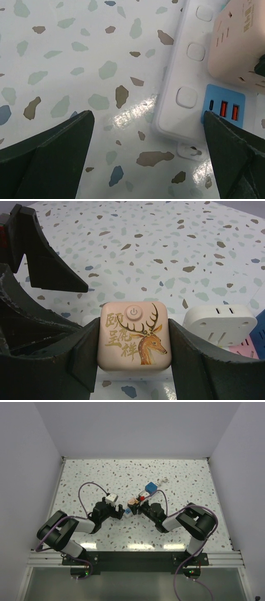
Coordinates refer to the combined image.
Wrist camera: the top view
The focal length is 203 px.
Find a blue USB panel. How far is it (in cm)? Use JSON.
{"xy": [223, 109], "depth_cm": 15.8}
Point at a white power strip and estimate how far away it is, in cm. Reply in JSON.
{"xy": [197, 59], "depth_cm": 16.8}
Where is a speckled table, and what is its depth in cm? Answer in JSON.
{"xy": [68, 34], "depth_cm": 19.1}
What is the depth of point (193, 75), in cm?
16.3
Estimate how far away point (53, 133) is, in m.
0.099
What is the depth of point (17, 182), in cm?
6.8
